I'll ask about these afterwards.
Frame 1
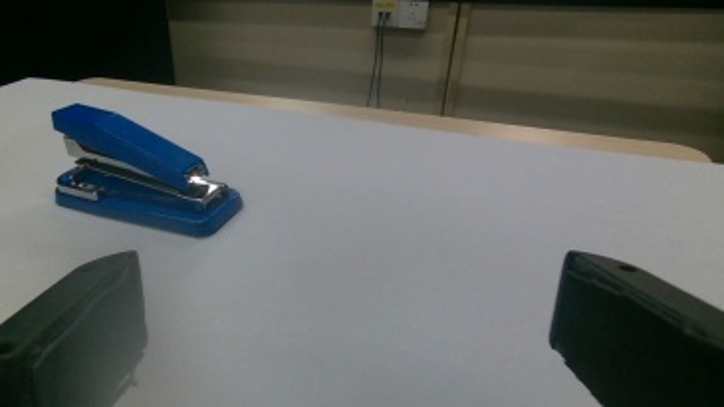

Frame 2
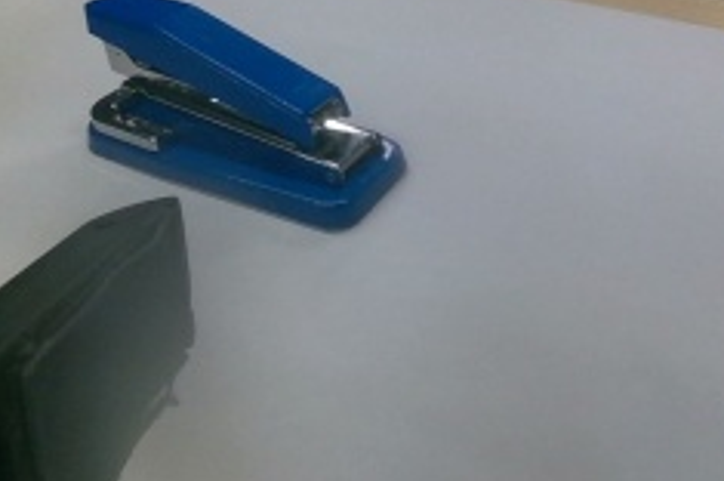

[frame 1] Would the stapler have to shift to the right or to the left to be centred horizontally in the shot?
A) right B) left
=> A
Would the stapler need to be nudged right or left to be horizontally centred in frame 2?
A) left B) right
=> B
